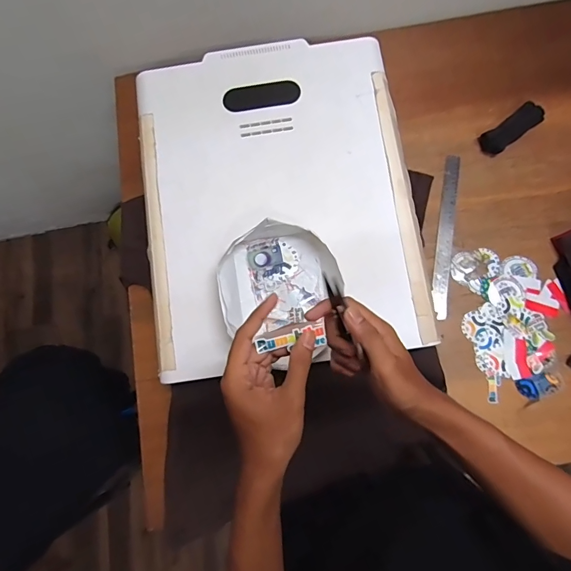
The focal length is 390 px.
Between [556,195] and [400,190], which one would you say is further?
[556,195]

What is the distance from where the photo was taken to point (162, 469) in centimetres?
67.5

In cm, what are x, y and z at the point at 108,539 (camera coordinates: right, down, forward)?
(-61.6, 88.1, 135.9)

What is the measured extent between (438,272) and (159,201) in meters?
0.505

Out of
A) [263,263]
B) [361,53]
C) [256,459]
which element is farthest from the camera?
[361,53]

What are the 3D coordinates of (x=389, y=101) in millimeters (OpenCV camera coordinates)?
(162, -286, 610)

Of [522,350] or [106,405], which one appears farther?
[106,405]

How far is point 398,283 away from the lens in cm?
55.7

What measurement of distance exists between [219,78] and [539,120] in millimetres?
613

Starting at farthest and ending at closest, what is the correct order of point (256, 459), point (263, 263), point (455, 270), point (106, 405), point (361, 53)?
point (106, 405) → point (455, 270) → point (361, 53) → point (263, 263) → point (256, 459)

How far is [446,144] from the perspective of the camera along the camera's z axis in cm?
78.2

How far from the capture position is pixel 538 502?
1.142 feet

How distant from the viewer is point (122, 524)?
134.2cm

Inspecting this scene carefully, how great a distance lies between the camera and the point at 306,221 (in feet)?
1.916

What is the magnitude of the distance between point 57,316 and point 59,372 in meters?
0.512

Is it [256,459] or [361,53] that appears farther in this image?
[361,53]

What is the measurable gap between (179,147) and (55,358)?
2.871ft

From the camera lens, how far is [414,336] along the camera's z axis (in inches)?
21.49

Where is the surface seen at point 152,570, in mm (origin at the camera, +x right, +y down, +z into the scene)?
(-462, 991, 1359)

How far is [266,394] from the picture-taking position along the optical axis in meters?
0.357

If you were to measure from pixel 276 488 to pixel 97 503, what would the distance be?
126.4cm

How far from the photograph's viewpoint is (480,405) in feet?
2.236

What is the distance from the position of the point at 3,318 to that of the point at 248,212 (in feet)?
5.037
